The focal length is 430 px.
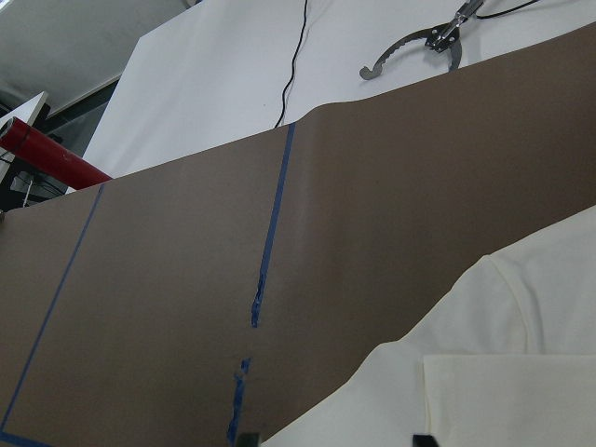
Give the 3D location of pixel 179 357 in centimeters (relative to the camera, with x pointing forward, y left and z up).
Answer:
(45.0, 12.5, -14.1)

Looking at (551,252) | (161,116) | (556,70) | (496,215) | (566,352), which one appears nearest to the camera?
(566,352)

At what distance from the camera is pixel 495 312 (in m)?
0.300

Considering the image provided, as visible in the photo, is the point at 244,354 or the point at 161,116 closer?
the point at 244,354

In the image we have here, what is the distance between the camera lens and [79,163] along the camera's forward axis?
888 mm

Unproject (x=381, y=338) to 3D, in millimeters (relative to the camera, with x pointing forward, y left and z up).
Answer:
(339, -65, -92)

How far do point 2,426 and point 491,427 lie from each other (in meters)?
0.613

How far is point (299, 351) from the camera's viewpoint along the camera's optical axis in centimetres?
37.4

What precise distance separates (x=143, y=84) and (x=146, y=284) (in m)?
0.774

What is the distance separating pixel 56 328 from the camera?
611 millimetres

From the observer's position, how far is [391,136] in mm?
432

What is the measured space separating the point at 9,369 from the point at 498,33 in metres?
0.826

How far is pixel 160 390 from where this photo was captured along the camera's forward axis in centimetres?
44.2

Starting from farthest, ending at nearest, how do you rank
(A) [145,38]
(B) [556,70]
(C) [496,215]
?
(A) [145,38] > (B) [556,70] > (C) [496,215]

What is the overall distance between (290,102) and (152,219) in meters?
0.307

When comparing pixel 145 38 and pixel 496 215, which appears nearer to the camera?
pixel 496 215

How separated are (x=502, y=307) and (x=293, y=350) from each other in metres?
0.173

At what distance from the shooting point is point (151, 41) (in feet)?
4.145

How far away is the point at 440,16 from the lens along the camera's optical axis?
632mm

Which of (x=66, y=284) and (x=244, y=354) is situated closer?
(x=244, y=354)

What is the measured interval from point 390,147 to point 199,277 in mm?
254

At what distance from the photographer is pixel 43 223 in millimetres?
813

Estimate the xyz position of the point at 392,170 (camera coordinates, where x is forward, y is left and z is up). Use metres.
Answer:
(0.411, -0.089, 0.049)
